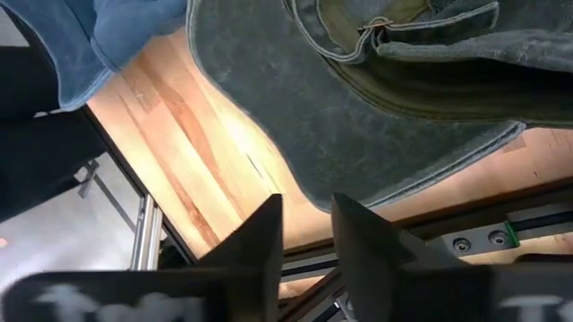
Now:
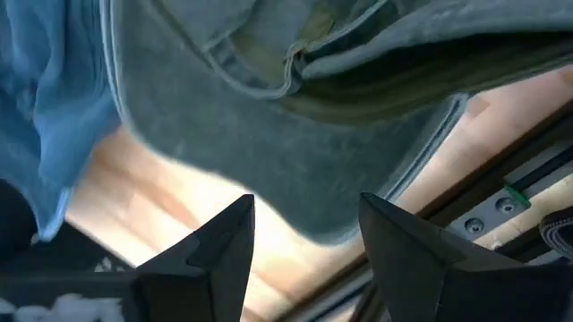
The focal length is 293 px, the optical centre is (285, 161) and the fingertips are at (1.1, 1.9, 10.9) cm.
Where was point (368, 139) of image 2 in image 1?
[409, 132]
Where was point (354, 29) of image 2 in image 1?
[441, 26]
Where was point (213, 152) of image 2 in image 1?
[253, 90]
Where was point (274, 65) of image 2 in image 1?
[349, 29]
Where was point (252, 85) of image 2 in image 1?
[319, 42]
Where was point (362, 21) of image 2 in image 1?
[451, 22]
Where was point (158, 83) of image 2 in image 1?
[233, 5]
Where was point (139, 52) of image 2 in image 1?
out of view
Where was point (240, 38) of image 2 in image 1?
out of view
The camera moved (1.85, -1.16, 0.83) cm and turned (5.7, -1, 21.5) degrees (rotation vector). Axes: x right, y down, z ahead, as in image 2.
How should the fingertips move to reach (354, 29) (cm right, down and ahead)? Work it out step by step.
In image 1: (441, 26)
Lens distortion: small
Without the rotation = (441, 26) rotated by (-5.7, 1, -21.5) degrees = (387, 13)
Parallax in x = 387 - 354 = 33 px
Pixels from centre = 387 - 285 = 102 px
Depth = (focal length * move right - pixels from centre * move ahead) / parallax = (293 * 1.85 - 102 * 0.83) / 33 = (542.05 - 84.66) / 33 = 457.39 / 33 = 13.9 cm
Right of the camera = (x - centre x) * depth / focal length = (354 - 285) * 13.9 / 293 = 3.3 cm
Down from the camera = (y - centre y) * depth / focal length = (29 - 161) * 13.9 / 293 = -6.3 cm
Offset = (right, down, depth) - fingertips = (3.3, -6.3, 13.9) - (1.1, 1.9, 10.9) = (2.2, -8.2, 3.0) cm
Between the fingers? no
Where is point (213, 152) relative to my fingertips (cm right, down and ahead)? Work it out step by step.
In image 1: (253, 90)
Lens distortion: small
Without the rotation = (253, 90) rotated by (-5.7, 1, -21.5) degrees = (241, 135)
Parallax in x = 241 - 213 = 28 px
Pixels from centre = 241 - 285 = -44 px
Depth = (focal length * move right - pixels from centre * move ahead) / parallax = (293 * 1.85 - (-44) * 0.83) / 28 = (542.05 - (-36.52)) / 28 = 578.57 / 28 = 20.7 cm
Right of the camera = (x - centre x) * depth / focal length = (213 - 285) * 20.7 / 293 = -5.1 cm
Down from the camera = (y - centre y) * depth / focal length = (152 - 161) * 20.7 / 293 = -0.6 cm
Offset = (right, down, depth) - fingertips = (-5.1, -0.6, 20.7) - (1.1, 1.9, 10.9) = (-6.2, -2.5, 9.8) cm
Between the fingers? no
